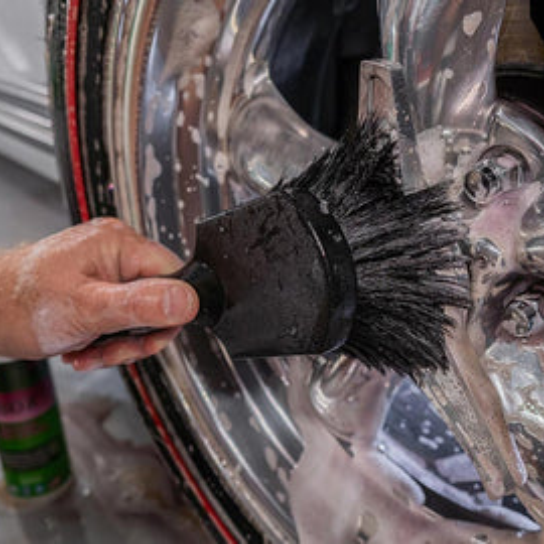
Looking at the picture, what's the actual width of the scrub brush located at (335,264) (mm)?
107 mm
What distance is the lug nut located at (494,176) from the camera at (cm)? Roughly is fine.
67 cm
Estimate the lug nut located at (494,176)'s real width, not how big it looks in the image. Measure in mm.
22 mm
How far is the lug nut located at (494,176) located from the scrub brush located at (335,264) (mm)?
96 mm
